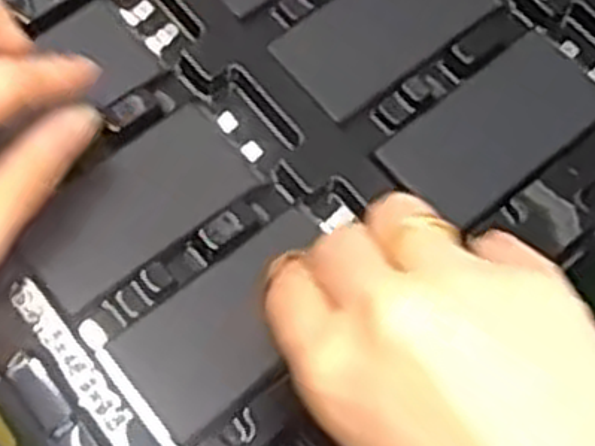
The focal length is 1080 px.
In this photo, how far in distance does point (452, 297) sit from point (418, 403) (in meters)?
0.028

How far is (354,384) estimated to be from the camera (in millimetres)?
260

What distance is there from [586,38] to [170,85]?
16.0 cm

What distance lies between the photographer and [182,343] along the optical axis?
0.364 metres

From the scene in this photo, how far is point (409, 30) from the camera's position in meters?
0.413

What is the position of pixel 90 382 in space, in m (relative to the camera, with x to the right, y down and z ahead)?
(-0.069, 0.053, 0.358)

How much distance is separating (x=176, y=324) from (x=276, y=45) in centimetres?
11.6

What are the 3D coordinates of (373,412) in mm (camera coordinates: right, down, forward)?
(18, 45, 260)

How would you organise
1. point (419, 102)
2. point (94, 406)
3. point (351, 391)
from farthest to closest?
point (419, 102)
point (94, 406)
point (351, 391)

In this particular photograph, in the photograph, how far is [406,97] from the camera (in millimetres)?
398

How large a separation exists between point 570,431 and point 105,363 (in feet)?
0.543

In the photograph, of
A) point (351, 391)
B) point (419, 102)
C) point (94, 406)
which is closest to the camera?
point (351, 391)

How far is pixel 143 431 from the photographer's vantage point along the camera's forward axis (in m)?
0.352

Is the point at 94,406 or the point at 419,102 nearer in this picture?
the point at 94,406

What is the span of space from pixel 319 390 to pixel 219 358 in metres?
0.102

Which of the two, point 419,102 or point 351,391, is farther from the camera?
point 419,102

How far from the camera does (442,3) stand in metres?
0.416

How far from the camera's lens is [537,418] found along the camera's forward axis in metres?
0.255

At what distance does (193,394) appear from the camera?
357 mm

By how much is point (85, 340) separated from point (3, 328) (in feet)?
0.112

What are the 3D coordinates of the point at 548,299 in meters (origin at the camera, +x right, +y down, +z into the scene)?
(0.061, 0.018, 0.269)

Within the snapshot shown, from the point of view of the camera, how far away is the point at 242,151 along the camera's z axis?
0.393 meters
